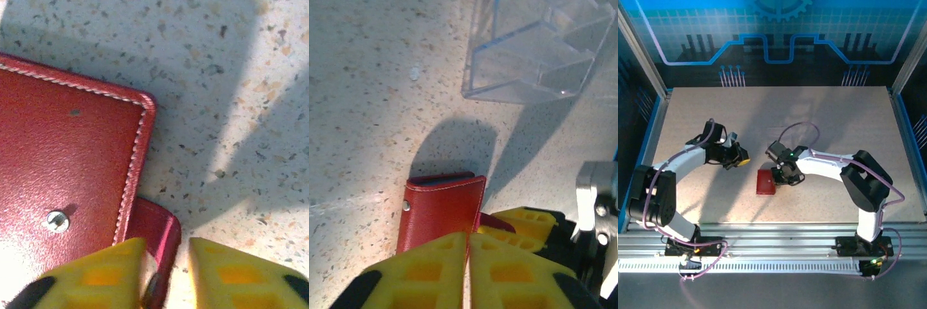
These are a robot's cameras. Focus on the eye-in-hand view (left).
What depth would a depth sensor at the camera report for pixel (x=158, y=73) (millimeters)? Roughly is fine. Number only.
88
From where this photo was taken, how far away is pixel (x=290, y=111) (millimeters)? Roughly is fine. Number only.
81
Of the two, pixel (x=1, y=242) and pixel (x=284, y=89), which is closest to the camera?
pixel (x=284, y=89)
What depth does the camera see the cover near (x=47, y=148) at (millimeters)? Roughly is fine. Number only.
86
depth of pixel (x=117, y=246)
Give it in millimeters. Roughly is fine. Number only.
82
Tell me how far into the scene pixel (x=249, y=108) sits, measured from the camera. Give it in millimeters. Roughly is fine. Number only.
84
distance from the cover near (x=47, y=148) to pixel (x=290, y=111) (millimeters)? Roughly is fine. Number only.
82
